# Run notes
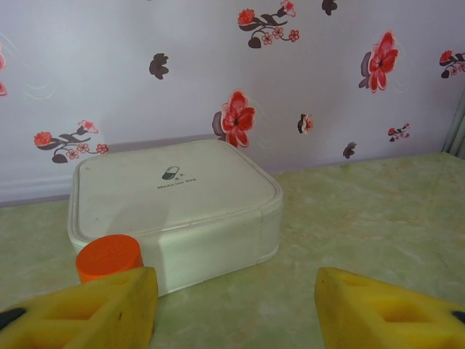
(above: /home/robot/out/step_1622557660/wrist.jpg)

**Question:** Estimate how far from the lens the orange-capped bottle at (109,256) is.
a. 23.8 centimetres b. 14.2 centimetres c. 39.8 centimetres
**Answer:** a.

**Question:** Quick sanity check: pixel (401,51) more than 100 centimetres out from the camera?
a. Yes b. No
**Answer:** b.

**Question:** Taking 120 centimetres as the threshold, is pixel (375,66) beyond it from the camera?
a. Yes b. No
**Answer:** b.

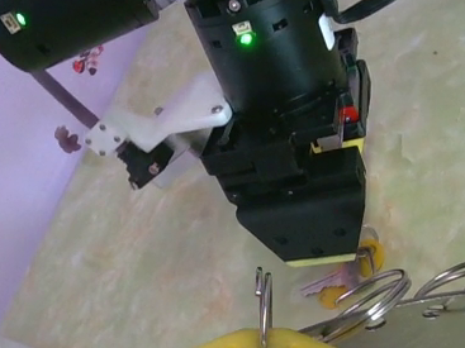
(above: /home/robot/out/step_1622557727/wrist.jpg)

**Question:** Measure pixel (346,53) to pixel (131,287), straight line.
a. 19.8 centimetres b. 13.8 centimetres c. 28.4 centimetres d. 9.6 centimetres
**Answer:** c.

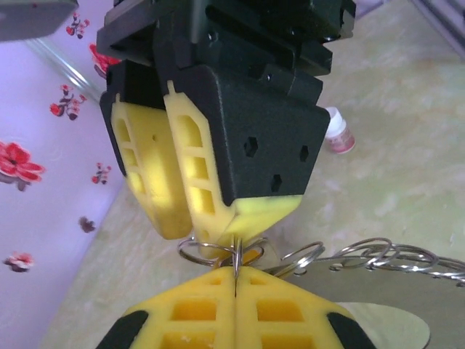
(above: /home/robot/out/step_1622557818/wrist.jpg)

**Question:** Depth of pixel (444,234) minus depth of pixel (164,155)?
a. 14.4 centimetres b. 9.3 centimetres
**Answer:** b.

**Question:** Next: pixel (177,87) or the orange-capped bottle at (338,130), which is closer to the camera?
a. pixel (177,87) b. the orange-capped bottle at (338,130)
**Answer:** a.

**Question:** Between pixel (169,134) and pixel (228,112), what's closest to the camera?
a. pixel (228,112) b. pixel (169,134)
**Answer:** a.

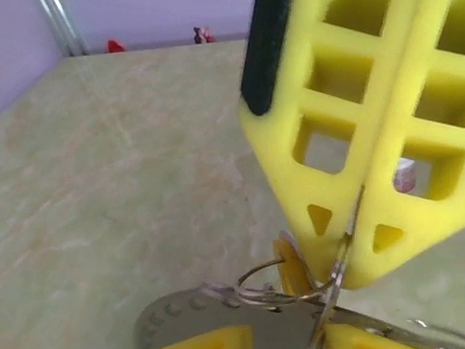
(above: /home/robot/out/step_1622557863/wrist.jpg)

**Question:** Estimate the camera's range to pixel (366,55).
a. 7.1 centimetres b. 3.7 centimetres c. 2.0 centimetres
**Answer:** a.

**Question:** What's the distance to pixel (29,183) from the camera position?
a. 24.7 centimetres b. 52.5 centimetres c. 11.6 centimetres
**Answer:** b.

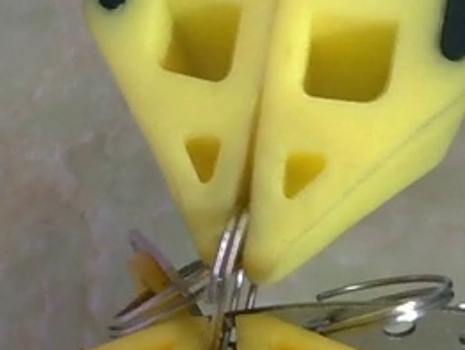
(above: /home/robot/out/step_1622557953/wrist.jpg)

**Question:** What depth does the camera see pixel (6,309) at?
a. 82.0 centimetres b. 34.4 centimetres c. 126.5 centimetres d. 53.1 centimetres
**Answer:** b.

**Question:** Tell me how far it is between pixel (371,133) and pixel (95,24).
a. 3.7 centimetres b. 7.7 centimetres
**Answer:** a.

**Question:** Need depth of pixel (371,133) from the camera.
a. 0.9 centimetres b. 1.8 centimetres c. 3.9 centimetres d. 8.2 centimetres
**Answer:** d.

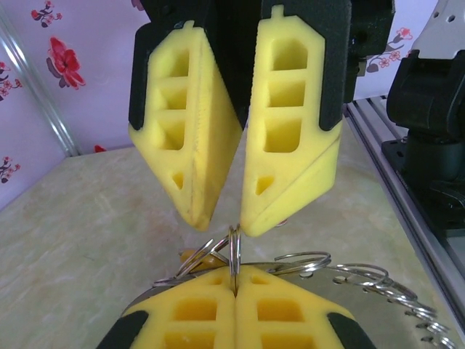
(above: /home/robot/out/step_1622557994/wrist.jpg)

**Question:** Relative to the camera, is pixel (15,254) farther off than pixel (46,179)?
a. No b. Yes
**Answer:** a.

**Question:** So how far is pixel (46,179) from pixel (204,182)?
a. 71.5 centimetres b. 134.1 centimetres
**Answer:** a.

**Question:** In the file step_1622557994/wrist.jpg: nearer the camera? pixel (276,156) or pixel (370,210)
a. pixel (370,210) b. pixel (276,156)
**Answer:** b.

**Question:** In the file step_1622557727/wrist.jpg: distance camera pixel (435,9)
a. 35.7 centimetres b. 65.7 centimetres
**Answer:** a.

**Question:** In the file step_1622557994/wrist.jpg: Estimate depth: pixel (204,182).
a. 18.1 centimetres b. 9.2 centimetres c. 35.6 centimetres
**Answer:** b.

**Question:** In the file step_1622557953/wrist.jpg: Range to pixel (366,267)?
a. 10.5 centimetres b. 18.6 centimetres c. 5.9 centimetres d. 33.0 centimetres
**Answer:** d.

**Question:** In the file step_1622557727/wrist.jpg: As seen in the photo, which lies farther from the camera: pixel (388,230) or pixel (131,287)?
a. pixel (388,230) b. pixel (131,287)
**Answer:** b.

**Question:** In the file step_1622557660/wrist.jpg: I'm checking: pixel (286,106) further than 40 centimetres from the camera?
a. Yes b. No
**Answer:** a.

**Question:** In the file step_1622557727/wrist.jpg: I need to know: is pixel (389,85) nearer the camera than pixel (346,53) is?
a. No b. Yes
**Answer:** a.

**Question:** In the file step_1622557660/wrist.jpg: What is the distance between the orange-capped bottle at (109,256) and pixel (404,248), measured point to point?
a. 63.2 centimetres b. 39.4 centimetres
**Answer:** b.

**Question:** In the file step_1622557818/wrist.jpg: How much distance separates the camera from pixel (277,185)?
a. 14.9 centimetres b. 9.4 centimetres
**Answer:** b.

